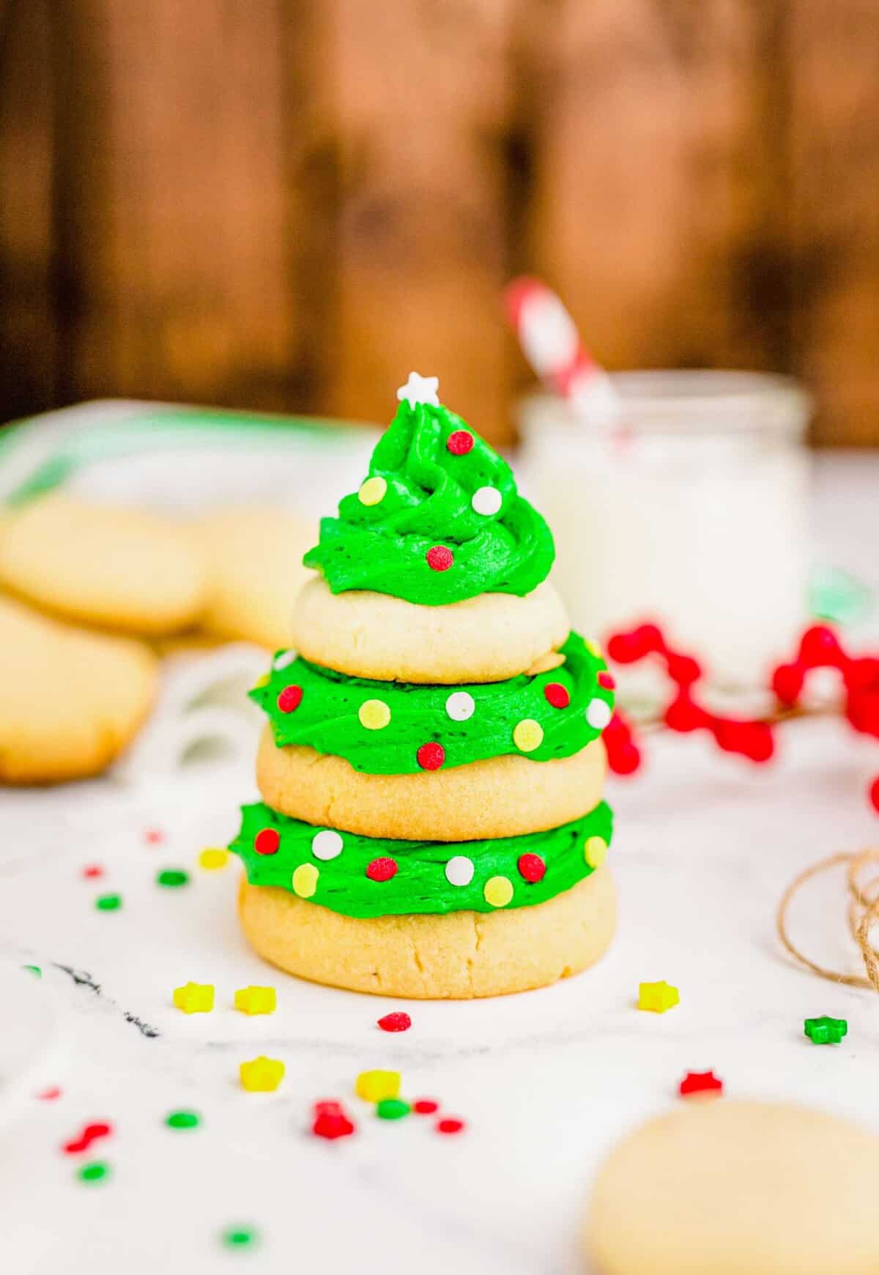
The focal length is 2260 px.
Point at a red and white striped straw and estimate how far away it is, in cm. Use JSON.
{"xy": [559, 351], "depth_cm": 53.1}
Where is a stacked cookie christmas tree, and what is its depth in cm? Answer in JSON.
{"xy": [431, 740], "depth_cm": 37.0}
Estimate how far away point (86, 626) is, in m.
0.474
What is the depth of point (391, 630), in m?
0.372
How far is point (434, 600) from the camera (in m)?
0.372
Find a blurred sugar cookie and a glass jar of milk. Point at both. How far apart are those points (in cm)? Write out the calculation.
Blurred sugar cookie: pixel (254, 571), depth ≈ 49.5 cm
Glass jar of milk: pixel (680, 512), depth ≈ 51.6 cm
Difference in the image plane ≈ 9.7 cm
Depth difference = 51.6 - 49.5 = 2.1 cm
Total distance = √(difference in the image plane² + depth difference²) = √(9.7² + 2.1²) = 9.9 cm
